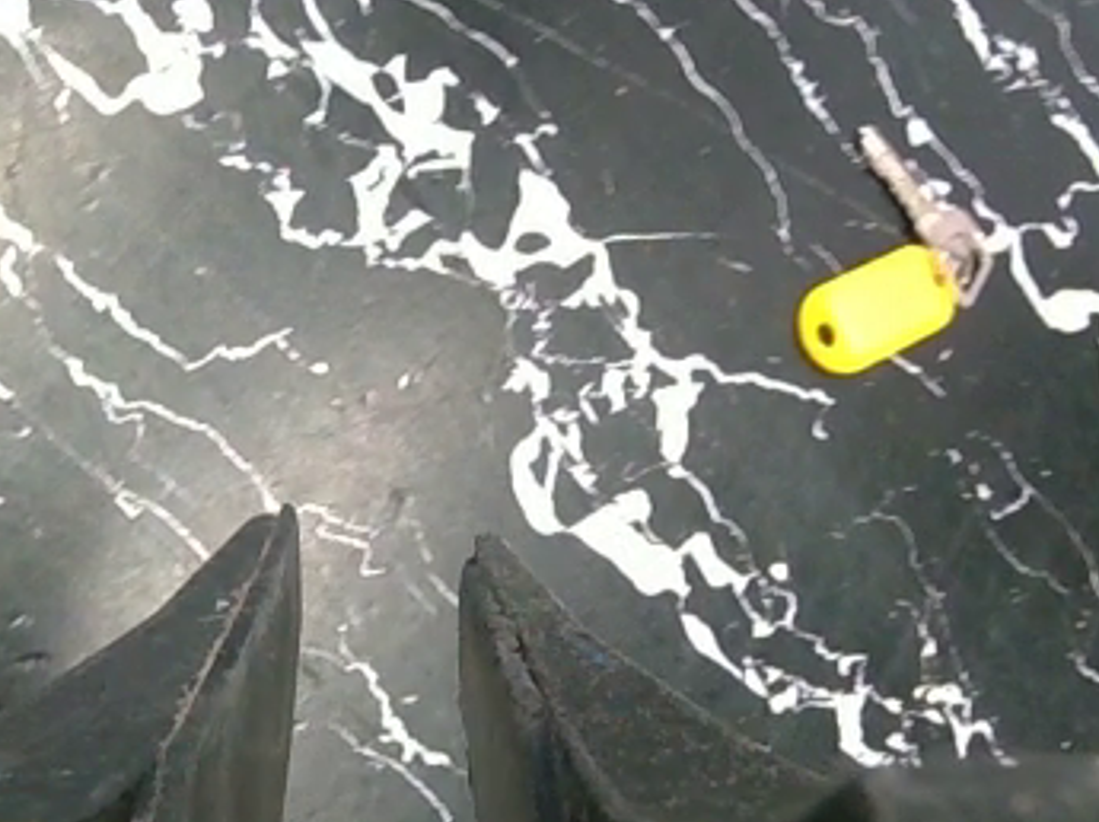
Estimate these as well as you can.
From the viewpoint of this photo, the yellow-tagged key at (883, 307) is 30 cm away.
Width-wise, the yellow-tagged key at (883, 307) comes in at 2 cm.
